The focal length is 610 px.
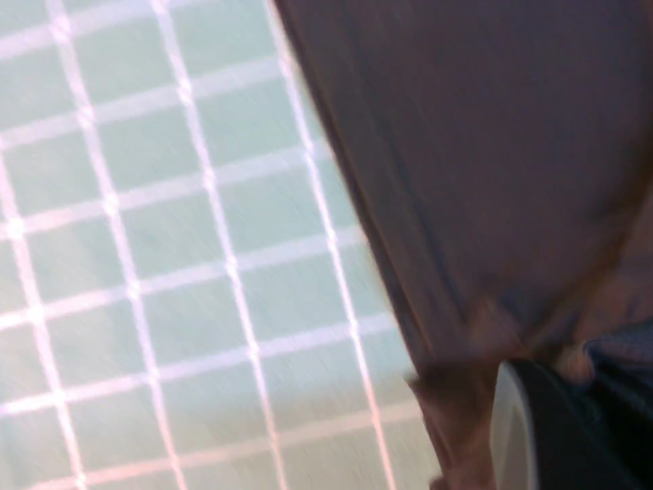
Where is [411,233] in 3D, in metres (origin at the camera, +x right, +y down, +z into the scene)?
(0.038, -0.005, 0.274)

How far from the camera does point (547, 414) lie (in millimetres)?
96

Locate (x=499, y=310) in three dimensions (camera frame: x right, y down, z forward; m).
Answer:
(0.076, 0.029, 0.270)

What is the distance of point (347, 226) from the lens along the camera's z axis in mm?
279

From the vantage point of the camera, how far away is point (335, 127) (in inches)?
10.94

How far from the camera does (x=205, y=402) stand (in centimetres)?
28.7

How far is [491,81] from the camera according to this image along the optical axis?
27.0cm

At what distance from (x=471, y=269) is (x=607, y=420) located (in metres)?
0.178

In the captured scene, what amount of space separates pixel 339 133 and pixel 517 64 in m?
0.082

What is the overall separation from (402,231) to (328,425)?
0.095 metres

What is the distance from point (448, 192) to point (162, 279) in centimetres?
13.8

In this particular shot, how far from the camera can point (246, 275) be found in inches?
11.18

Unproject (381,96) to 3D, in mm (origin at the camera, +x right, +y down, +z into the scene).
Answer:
(24, -66, 276)

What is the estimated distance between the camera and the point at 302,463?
283mm

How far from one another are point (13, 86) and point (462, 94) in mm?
210

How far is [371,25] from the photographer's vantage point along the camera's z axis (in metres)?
0.273

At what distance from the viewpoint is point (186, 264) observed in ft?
0.940

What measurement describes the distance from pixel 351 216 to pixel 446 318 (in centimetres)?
6.2
